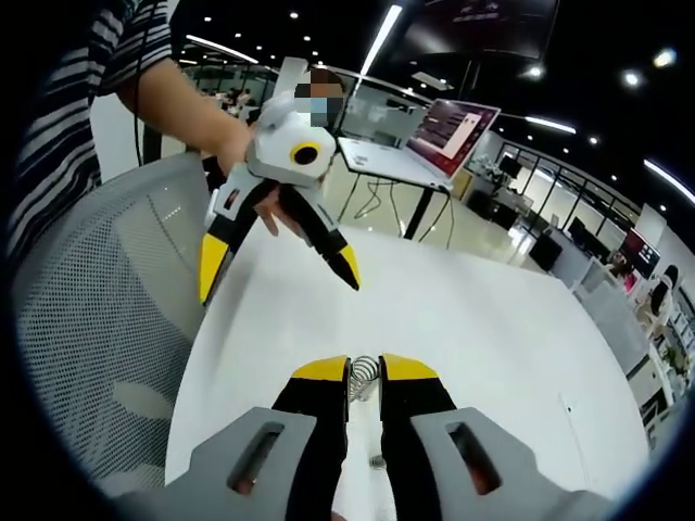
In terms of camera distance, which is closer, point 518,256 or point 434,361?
point 434,361

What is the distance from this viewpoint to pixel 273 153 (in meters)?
0.177

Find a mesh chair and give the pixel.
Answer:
(97, 315)

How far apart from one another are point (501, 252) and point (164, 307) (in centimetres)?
390.4

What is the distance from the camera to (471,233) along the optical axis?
131.95 inches

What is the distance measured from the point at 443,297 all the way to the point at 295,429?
40.1 centimetres

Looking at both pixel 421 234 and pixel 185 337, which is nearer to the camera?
pixel 185 337

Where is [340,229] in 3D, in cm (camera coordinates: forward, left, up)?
(50.6, 3.4, 6.4)

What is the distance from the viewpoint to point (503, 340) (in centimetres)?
34.6

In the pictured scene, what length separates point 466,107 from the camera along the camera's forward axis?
0.493 m

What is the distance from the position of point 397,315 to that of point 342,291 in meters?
0.092

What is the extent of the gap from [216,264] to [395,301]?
0.919 feet

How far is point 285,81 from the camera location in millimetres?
3781

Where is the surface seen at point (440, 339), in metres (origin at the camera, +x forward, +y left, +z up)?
(0.316, -0.128, -0.122)

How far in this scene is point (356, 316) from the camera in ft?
1.027

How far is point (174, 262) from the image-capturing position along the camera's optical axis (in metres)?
0.219

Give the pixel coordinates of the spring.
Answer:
[365, 370]

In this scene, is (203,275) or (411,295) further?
(411,295)

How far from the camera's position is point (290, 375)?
0.705 feet
